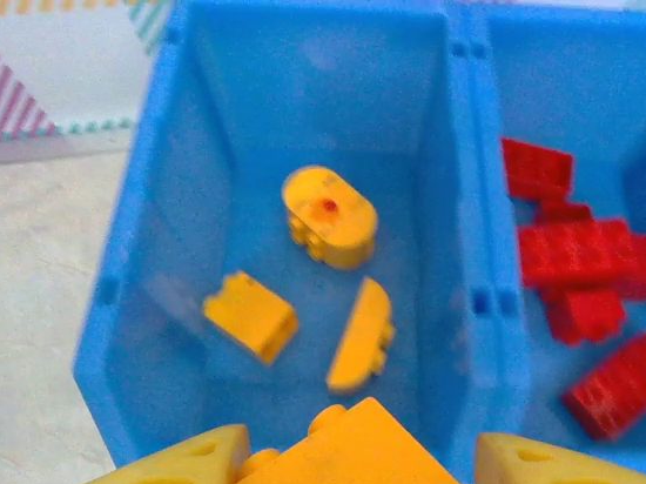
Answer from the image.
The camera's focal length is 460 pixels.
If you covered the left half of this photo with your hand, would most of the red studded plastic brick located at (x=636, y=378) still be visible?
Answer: Yes
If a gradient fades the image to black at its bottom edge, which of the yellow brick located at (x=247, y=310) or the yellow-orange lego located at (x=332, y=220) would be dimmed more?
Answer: The yellow brick
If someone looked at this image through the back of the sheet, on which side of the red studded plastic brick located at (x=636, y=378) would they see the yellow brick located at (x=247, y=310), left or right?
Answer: Right
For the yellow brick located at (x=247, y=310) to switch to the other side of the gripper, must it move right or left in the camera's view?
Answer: Right
